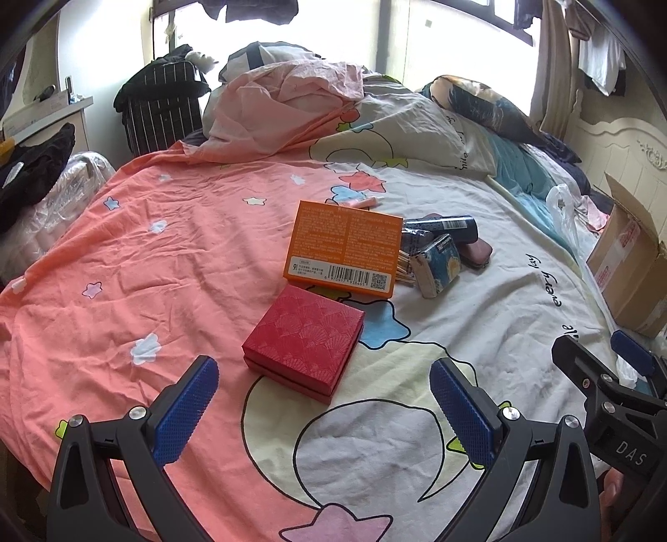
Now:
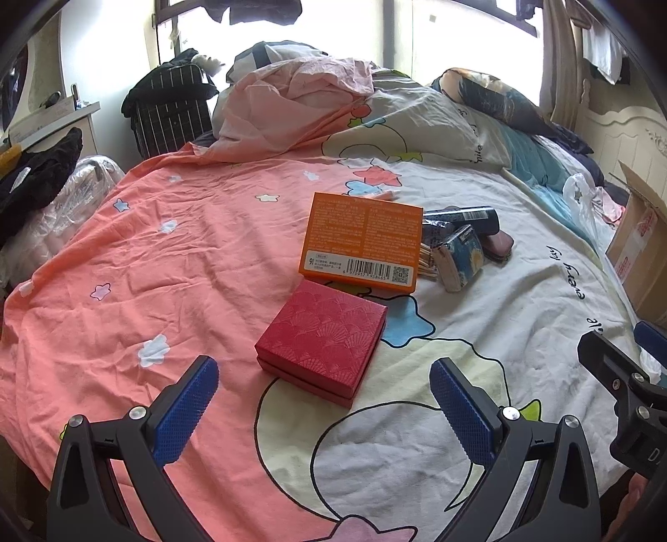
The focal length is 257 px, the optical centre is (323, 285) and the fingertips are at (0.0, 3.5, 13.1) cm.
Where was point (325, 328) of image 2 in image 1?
[307, 330]
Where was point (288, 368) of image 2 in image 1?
[273, 367]
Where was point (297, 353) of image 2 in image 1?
[280, 353]
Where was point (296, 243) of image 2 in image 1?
[281, 248]
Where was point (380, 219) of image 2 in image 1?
[361, 227]
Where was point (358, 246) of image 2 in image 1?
[340, 253]
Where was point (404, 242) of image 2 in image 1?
[383, 250]
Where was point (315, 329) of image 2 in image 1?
[297, 332]
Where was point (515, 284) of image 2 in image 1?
[491, 291]
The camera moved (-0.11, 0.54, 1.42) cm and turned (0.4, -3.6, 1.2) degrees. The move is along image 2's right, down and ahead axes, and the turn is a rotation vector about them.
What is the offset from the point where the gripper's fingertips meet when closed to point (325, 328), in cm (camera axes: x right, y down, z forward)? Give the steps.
In image 1: (307, 330)
Lens distortion: small
With the camera's turn undone = (307, 330) rotated by (-0.4, 3.6, -1.2) degrees = (324, 332)
Shift in y = 332 - 328 = 4 px, too small to triangulate
Depth ~ 16.2 cm
Right of the camera = (x - centre x) * depth / focal length = (325 - 323) * 16.2 / 257 = 0.1 cm
Down from the camera = (y - centre y) * depth / focal length = (328 - 285) * 16.2 / 257 = 2.7 cm
Offset = (right, down, depth) - fingertips = (0.1, 2.7, 16.2) - (0.0, 3.5, 13.1) = (0.1, -0.8, 3.1) cm
Between the fingers? no
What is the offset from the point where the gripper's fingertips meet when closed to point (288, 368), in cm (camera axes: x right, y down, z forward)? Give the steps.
In image 1: (273, 367)
Lens distortion: small
With the camera's turn undone = (273, 367) rotated by (-0.4, 3.6, -1.2) degrees = (291, 369)
Shift in x = 291 - 288 = 3 px, too small to triangulate
Depth ~ 15.5 cm
Right of the camera ~ -2.2 cm
Down from the camera ~ 5.2 cm
Offset = (right, down, depth) - fingertips = (-2.2, 5.2, 15.5) - (0.0, 3.5, 13.1) = (-2.2, 1.7, 2.4) cm
Between the fingers? no
